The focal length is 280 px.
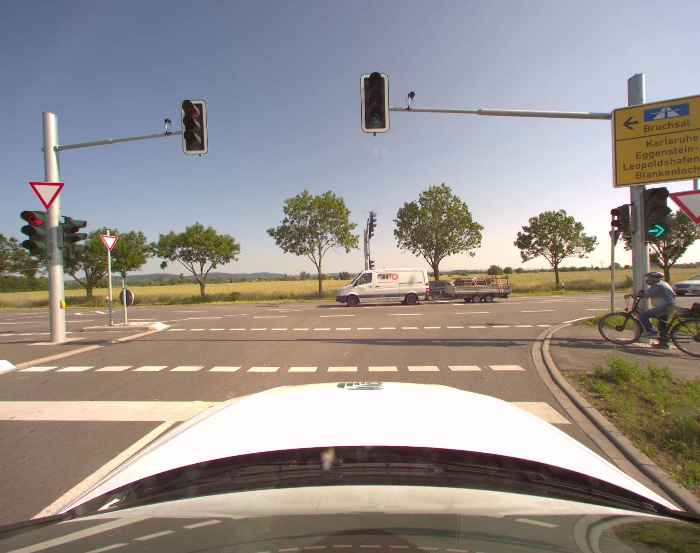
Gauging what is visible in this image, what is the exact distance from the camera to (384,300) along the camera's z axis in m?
17.2

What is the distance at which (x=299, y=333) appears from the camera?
8.19 metres

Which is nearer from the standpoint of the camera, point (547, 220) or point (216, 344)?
point (216, 344)

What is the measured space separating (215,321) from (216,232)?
82.4ft

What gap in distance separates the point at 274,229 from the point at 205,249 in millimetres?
9064

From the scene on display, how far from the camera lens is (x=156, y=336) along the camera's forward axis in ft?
26.9

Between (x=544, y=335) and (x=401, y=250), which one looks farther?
(x=401, y=250)

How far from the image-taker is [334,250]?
3227 centimetres

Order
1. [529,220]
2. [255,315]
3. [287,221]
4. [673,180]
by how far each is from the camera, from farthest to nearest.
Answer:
[529,220], [287,221], [255,315], [673,180]

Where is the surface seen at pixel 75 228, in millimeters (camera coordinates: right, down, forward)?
(-7482, -1289, 7793)

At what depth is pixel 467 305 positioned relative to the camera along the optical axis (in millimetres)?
15964

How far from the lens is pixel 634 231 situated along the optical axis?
32846 mm

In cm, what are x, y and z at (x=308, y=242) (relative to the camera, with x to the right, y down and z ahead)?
(-477, -383, 3231)

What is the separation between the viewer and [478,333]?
7502mm

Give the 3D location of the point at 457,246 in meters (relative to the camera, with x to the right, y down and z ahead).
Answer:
(11.78, -3.21, 30.14)

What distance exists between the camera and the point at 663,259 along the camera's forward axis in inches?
1341

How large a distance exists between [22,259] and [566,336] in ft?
171

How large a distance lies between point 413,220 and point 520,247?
1504cm

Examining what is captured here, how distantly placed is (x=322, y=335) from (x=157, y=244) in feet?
103

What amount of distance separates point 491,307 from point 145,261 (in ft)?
139

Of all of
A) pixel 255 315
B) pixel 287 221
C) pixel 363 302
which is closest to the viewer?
pixel 255 315

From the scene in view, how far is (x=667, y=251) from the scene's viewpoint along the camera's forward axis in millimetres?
32900

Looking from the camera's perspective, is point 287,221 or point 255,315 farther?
point 287,221
